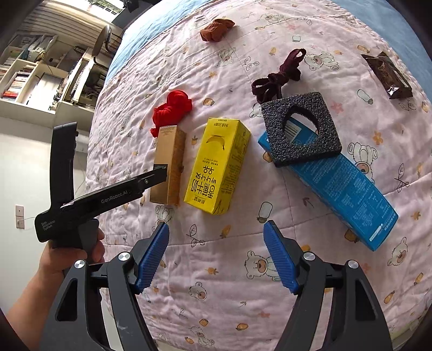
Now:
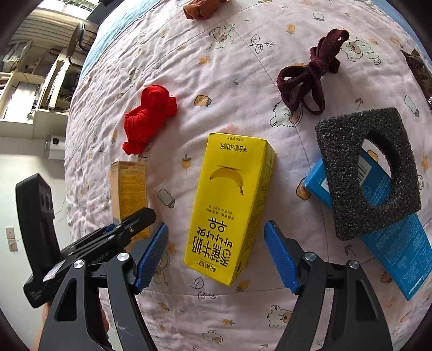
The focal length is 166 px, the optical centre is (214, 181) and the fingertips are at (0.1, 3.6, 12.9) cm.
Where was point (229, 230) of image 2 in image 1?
[215, 172]
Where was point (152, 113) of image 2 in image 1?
[175, 109]
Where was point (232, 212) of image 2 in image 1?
[217, 161]
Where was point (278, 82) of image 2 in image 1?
[252, 89]
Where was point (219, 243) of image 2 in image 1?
[208, 182]
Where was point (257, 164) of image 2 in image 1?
[233, 132]
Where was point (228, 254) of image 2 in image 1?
[213, 188]
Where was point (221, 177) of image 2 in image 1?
[212, 141]
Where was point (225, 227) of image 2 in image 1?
[213, 170]
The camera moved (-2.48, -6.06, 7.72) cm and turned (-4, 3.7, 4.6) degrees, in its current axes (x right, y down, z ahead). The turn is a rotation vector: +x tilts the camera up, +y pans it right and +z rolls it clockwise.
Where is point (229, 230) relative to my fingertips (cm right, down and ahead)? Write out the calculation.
Same point in image 1: (215, 172)
Lens distortion: small
Without the rotation = (215, 172) rotated by (4, -3.7, -4.6) degrees = (203, 161)
Shift in y = 161 - 230 = -69 px
Pixels from centre = 161 - 181 = -20 px
Depth = (focal length * move down - pixels from centre * move ahead) / shift = (166 * (-6.06) - (-20) * 7.72) / (-69) = (-1005.96 - (-154.4)) / (-69) = -851.56 / (-69) = 12.3 cm
Right of the camera = (x - centre x) * depth / focal length = (229 - 214) * 12.3 / 166 = 1.1 cm
Down from the camera = (y - centre y) * depth / focal length = (230 - 181) * 12.3 / 166 = 3.6 cm
Offset = (right, down, depth) - fingertips = (1.1, 3.6, 12.3) - (0.1, 3.6, 12.9) = (1.0, 0.0, -0.6) cm
Between the fingers? yes
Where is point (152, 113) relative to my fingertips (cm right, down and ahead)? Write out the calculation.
Same point in image 1: (175, 109)
Lens distortion: too large to triangulate
Depth ≈ 17.4 cm
Right of the camera ≈ -7.4 cm
Down from the camera ≈ -8.0 cm
Offset = (right, down, depth) - fingertips = (-7.4, -8.0, 17.4) - (0.1, 3.6, 12.9) = (-7.5, -11.6, 4.5) cm
Between the fingers? no
